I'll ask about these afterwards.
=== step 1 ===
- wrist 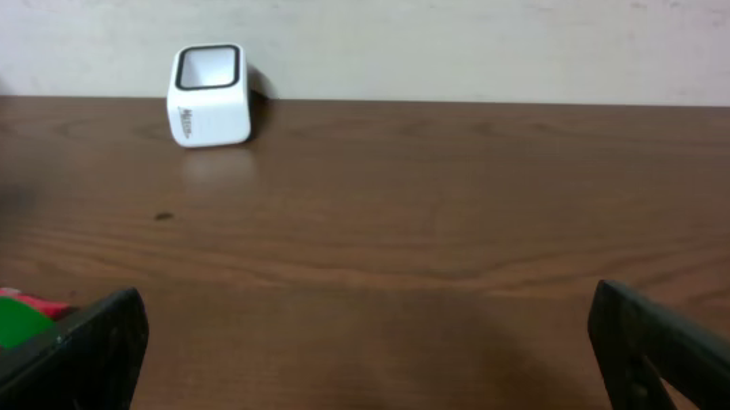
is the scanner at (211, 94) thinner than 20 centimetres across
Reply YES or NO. YES
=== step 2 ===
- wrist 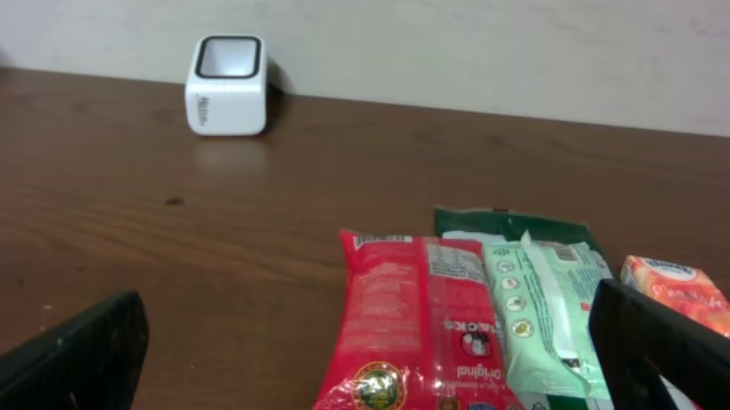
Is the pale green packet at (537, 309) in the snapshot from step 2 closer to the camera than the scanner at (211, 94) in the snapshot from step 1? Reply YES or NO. YES
